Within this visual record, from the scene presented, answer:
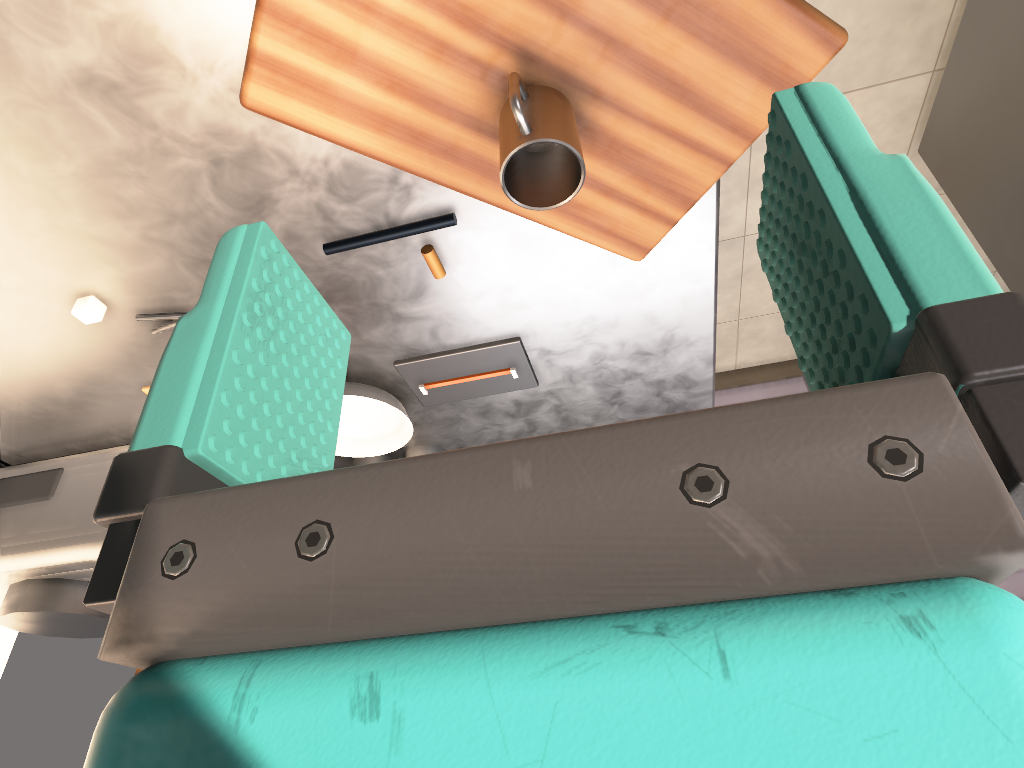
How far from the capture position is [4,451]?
4.038 feet

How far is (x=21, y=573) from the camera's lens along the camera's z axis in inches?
44.11

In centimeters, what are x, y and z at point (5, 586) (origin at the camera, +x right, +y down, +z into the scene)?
(-96.5, 38.6, 117.7)

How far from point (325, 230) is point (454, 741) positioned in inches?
32.02

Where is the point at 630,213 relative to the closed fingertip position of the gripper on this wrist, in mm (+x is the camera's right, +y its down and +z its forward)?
(145, -181, 640)

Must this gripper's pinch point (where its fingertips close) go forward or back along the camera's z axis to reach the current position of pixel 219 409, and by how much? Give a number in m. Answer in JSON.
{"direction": "back", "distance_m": 0.029}

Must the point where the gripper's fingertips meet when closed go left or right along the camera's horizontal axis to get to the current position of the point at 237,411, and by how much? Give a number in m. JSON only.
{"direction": "left", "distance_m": 0.048}

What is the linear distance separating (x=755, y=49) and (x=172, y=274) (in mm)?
768

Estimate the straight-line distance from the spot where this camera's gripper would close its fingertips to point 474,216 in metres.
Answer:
0.688

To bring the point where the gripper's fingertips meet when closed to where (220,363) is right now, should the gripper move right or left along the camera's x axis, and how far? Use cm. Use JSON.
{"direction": "left", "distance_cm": 5.0}

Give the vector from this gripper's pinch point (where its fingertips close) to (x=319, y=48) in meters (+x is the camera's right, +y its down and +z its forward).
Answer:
(-0.185, -0.288, 0.458)

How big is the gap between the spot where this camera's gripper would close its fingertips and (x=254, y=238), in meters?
0.052

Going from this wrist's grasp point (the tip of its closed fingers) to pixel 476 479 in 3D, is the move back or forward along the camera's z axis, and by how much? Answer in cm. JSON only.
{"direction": "back", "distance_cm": 5.9}

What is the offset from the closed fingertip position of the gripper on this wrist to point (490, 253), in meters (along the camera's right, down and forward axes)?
(-0.032, -0.147, 0.716)

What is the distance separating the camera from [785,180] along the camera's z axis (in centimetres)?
10.5

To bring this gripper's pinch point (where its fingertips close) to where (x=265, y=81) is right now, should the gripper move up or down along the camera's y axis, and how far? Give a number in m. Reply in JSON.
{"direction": "up", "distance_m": 0.268}

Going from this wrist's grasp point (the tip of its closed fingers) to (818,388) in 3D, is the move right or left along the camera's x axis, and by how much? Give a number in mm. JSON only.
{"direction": "right", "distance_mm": 50}

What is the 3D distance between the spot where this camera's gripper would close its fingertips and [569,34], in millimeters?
550

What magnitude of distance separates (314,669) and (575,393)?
3.574 ft

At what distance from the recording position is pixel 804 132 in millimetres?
96
